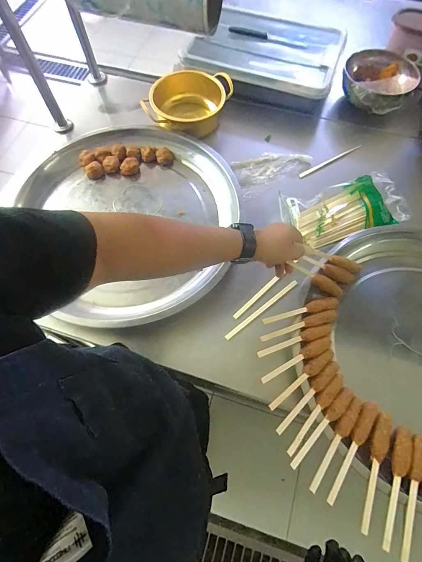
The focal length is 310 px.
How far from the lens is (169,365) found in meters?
0.555

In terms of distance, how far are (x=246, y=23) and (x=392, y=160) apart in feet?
1.761

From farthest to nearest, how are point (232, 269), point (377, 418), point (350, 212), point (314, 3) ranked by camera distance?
1. point (314, 3)
2. point (350, 212)
3. point (232, 269)
4. point (377, 418)

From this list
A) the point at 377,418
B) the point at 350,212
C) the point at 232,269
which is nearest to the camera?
the point at 377,418

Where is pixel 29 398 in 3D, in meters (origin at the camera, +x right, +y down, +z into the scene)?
(-0.123, 0.080, 0.213)

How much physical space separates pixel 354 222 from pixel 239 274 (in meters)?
0.280

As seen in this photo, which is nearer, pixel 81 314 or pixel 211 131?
pixel 81 314

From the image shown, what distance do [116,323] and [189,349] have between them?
0.448ft

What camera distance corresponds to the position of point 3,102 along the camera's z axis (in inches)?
83.44

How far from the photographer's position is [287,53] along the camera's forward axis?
2.817 ft

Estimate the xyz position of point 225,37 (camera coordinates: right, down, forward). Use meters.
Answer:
(0.038, -0.662, 0.851)

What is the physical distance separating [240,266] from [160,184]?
0.276 metres

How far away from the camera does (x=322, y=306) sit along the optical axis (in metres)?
0.572

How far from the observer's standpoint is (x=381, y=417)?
50.9 centimetres

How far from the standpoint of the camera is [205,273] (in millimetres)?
607

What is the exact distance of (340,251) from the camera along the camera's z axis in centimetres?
61.3

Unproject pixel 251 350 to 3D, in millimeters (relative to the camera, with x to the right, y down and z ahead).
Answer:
(73, 125, 564)

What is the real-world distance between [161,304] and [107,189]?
1.067 ft

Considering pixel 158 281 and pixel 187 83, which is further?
pixel 187 83

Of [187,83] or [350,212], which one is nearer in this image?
[350,212]

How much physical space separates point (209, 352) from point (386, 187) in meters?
0.527

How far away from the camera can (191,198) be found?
0.708 meters

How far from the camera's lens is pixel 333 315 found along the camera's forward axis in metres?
0.586
